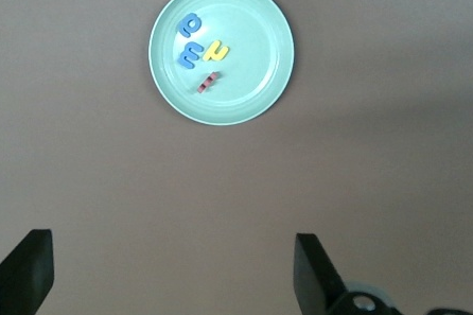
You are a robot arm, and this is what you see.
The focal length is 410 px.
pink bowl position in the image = not in this picture
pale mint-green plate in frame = Y
